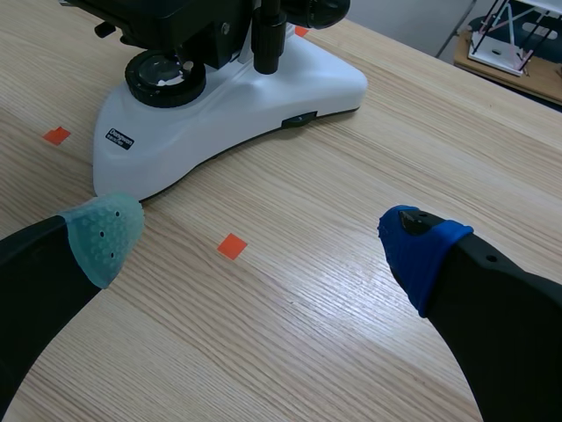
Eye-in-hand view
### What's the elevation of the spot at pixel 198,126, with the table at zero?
5.9 centimeters

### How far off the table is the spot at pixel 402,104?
0.0 centimeters

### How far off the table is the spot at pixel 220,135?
3.7 centimeters

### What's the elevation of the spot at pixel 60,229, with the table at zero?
19.9 centimeters

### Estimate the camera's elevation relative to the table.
28.2 centimeters

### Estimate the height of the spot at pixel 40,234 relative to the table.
20.3 centimeters

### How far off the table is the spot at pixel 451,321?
19.6 centimeters

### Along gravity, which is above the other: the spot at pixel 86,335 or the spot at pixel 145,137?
the spot at pixel 145,137

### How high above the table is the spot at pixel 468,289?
20.8 centimeters

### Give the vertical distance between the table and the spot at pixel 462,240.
20.9 centimeters

